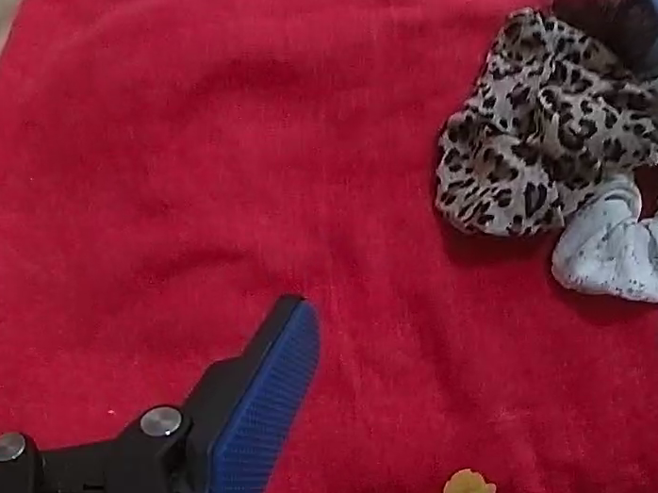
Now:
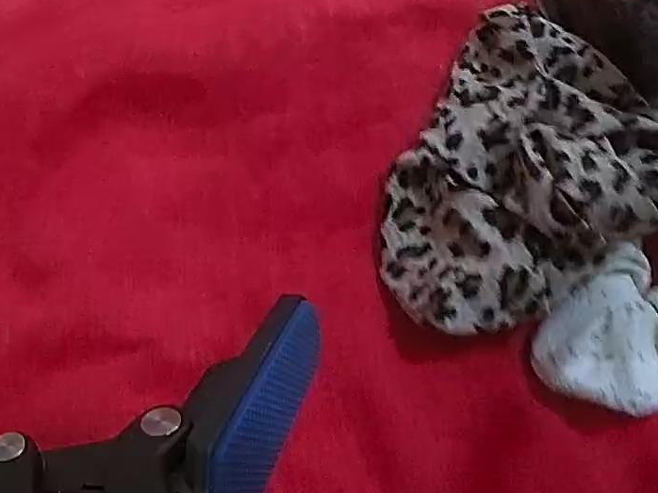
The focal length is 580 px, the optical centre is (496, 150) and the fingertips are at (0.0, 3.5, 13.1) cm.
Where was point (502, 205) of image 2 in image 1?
[526, 142]
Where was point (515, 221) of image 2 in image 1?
[535, 152]
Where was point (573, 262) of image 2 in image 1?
[580, 184]
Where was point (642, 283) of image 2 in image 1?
[635, 208]
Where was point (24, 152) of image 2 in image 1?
[151, 120]
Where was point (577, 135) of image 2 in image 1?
[579, 93]
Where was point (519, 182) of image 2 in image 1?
[538, 126]
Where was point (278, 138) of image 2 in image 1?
[357, 108]
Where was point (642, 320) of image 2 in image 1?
[635, 233]
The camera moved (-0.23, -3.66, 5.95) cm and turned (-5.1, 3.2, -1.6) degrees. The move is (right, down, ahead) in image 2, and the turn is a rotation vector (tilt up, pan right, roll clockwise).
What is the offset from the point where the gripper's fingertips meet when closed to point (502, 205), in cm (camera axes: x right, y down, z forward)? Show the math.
In image 1: (526, 142)
Lens distortion: small
Without the rotation = (526, 142) rotated by (5.1, -3.2, 1.6) degrees = (495, 91)
Shift in y = 91 - 205 = -114 px
Pixels from centre = 91 - 150 = -59 px
Depth = (focal length * move down - pixels from centre * move ahead) / shift = (580 * (-3.66) - (-59) * 5.95) / (-114) = (-2122.8 - (-351.05)) / (-114) = -1771.75 / (-114) = 15.5 cm
Right of the camera = (x - centre x) * depth / focal length = (502 - 496) * 15.5 / 580 = 0.2 cm
Down from the camera = (y - centre y) * depth / focal length = (205 - 150) * 15.5 / 580 = 1.5 cm
From the fingertips = (right, down, depth) - fingertips = (0.2, 1.5, 15.5) - (0.0, 3.5, 13.1) = (0.2, -2.0, 2.4) cm
Between the fingers? no
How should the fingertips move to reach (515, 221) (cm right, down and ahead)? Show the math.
In image 1: (535, 152)
Lens distortion: small
Without the rotation = (535, 152) rotated by (5.1, -3.2, 1.6) degrees = (503, 101)
Shift in y = 101 - 221 = -120 px
Pixels from centre = 101 - 150 = -49 px
Depth = (focal length * move down - pixels from centre * move ahead) / shift = (580 * (-3.66) - (-49) * 5.95) / (-120) = (-2122.8 - (-291.55)) / (-120) = -1831.25 / (-120) = 15.3 cm
Right of the camera = (x - centre x) * depth / focal length = (515 - 496) * 15.3 / 580 = 0.5 cm
Down from the camera = (y - centre y) * depth / focal length = (221 - 150) * 15.3 / 580 = 1.9 cm
From the fingertips = (right, down, depth) - fingertips = (0.5, 1.9, 15.3) - (0.0, 3.5, 13.1) = (0.5, -1.6, 2.2) cm
Between the fingers? no
